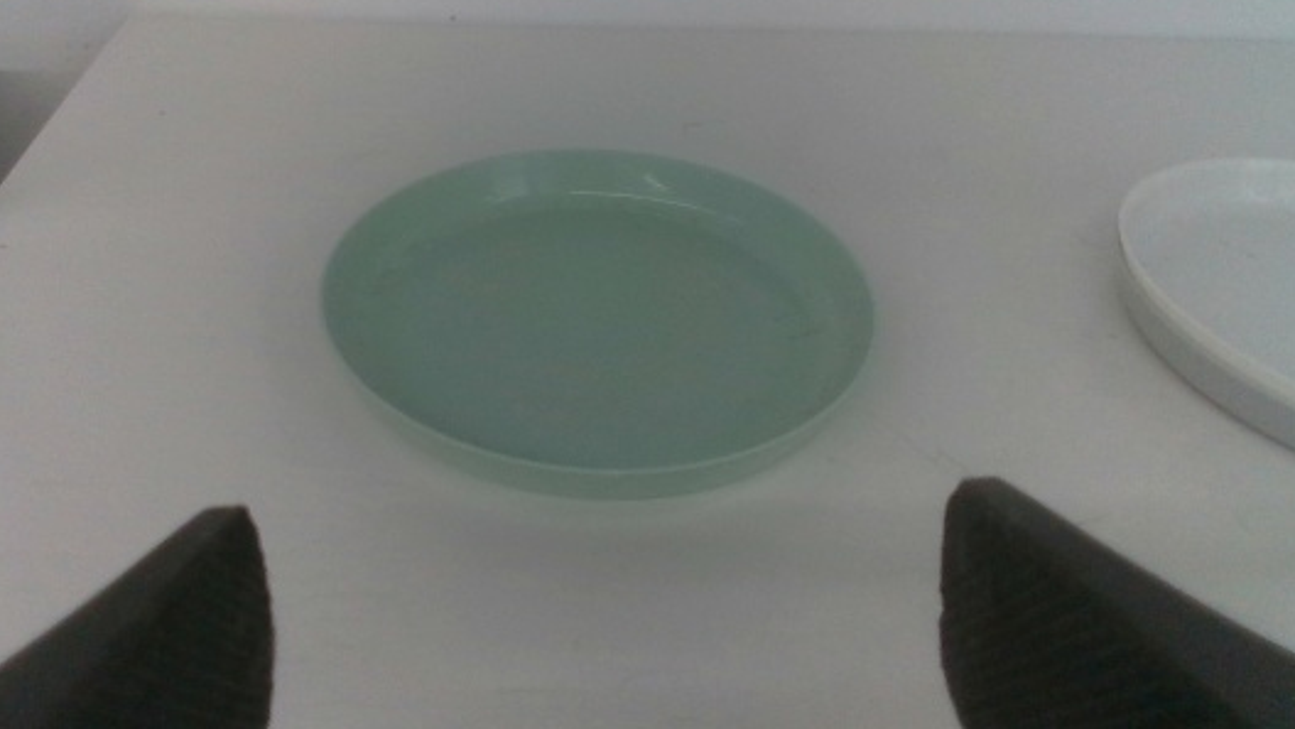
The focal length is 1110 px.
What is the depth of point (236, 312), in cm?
38.1
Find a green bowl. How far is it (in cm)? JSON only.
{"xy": [602, 320], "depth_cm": 38.0}
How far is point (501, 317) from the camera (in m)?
0.380
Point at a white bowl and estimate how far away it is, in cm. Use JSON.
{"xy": [1264, 300], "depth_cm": 40.4}
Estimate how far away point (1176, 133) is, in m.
0.524
